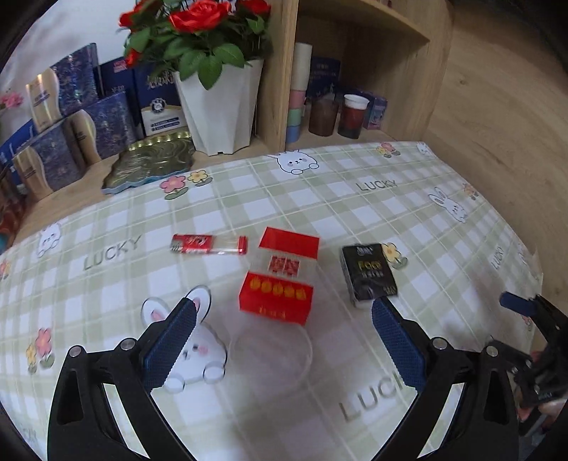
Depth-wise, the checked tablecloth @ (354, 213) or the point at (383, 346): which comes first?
the point at (383, 346)
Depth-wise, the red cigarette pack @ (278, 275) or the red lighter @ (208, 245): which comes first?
the red cigarette pack
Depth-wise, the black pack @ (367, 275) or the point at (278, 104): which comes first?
the black pack @ (367, 275)
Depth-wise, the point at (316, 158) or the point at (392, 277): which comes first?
the point at (392, 277)
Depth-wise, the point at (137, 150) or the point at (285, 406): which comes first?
the point at (285, 406)
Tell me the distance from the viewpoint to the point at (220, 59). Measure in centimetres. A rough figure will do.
20 centimeters
